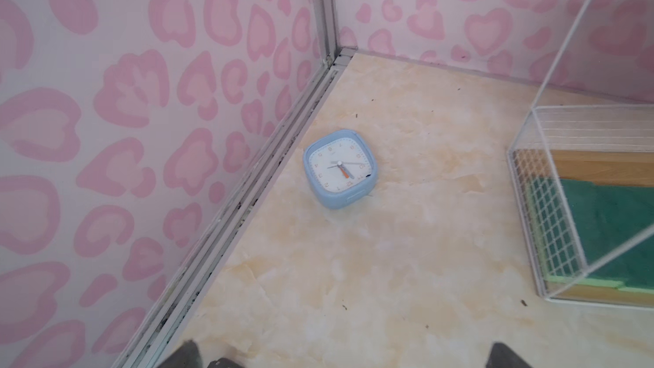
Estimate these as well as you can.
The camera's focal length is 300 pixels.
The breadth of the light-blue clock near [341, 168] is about 0.09 m.
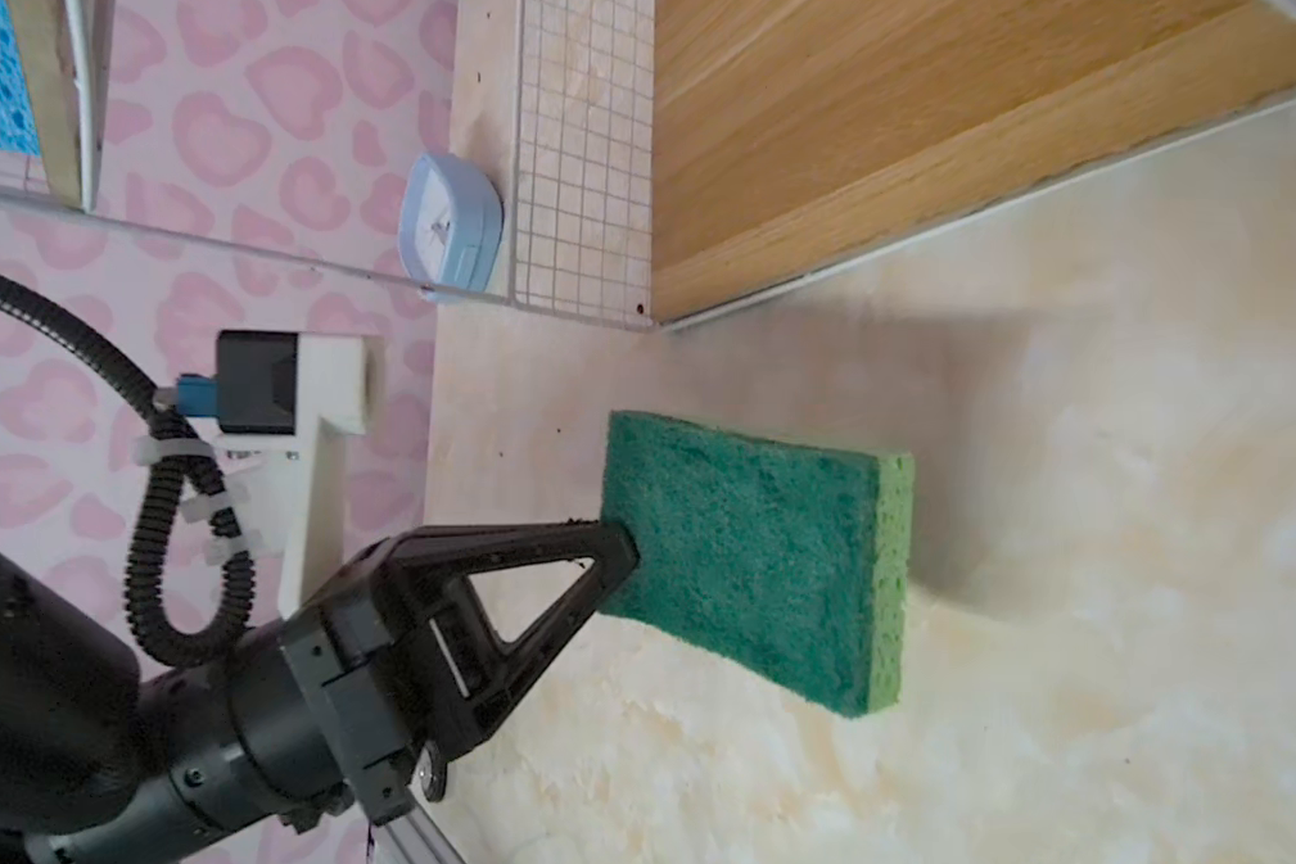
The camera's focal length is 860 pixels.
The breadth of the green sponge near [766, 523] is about 0.07 m.
